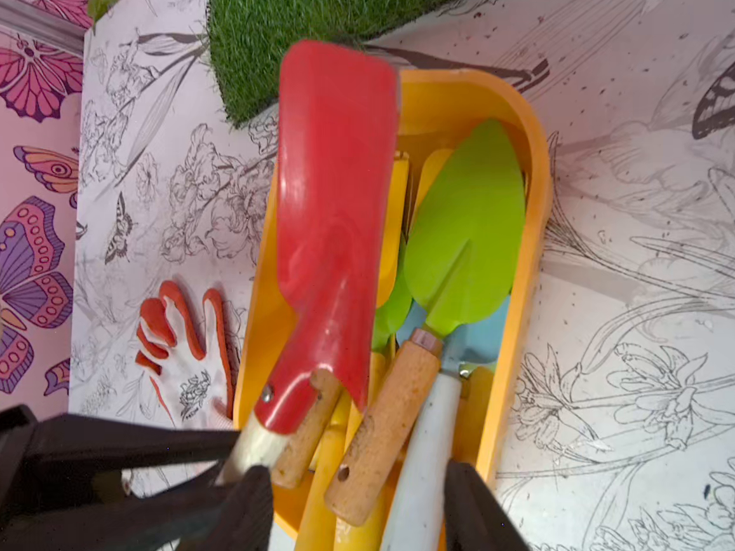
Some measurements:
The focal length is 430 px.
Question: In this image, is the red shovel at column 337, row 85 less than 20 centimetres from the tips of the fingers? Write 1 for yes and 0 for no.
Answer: 1

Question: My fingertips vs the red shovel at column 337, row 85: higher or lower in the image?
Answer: lower

